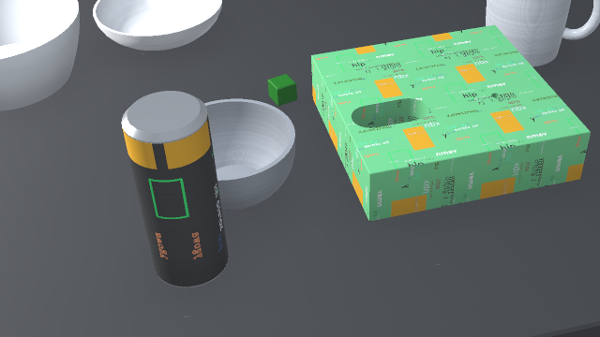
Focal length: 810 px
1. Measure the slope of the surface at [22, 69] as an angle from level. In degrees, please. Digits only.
76
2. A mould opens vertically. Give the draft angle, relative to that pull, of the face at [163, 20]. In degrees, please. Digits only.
90
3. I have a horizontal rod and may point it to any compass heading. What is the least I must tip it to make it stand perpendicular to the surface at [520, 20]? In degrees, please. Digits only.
2
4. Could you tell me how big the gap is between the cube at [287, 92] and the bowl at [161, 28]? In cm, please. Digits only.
10.4
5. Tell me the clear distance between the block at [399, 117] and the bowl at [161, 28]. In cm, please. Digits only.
13.6
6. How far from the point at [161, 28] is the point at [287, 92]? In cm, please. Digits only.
19.4
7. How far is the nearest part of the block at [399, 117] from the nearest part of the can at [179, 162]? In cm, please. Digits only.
10.9
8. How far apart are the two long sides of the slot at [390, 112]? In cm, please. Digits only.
3.1
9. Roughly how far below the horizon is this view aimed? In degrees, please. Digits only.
39
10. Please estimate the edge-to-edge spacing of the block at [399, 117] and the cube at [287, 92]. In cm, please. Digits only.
1.4
